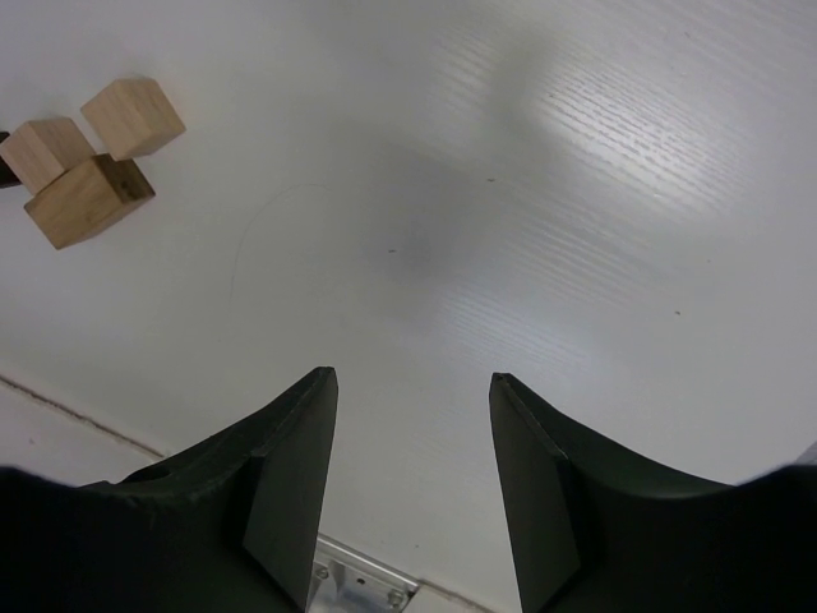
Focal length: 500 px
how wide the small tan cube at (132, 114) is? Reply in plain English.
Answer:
About 1.5 inches.
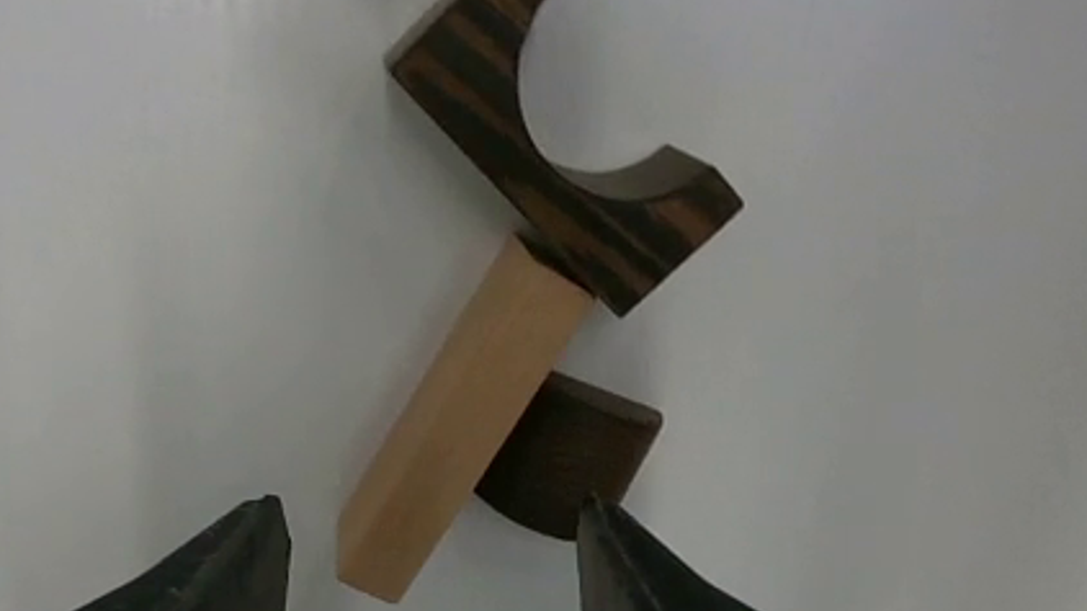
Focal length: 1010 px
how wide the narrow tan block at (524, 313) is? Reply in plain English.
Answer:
About 0.8 inches.
